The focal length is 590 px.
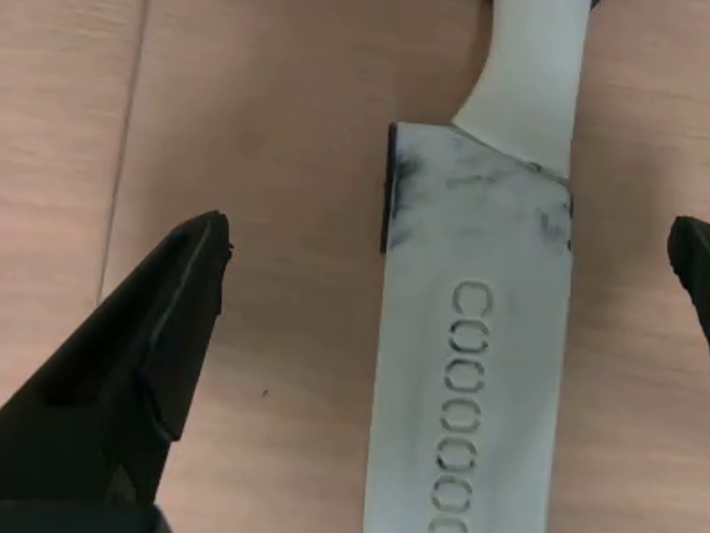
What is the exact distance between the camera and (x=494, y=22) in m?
0.146

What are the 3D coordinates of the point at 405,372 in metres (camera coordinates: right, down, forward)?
(0.012, 0.026, 0.144)

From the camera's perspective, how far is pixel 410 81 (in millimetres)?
159

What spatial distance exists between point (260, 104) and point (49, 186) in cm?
5.9

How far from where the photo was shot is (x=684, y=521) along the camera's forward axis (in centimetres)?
15.1

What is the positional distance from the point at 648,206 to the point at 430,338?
7.3 centimetres

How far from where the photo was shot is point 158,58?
16.2 cm

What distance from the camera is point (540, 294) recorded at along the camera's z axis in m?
0.141

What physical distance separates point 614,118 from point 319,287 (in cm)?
9.5

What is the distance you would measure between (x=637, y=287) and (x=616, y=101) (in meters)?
0.053

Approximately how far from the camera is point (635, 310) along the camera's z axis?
0.154 meters

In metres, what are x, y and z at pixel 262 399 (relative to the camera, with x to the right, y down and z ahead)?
(-0.024, 0.034, 0.156)

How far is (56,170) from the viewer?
0.529 ft

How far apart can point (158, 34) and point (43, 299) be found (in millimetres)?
77

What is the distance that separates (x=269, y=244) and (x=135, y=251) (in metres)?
0.035

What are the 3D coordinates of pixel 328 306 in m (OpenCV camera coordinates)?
(-0.007, 0.010, 0.156)

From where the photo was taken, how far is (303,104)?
0.526ft

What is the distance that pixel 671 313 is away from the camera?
0.153m
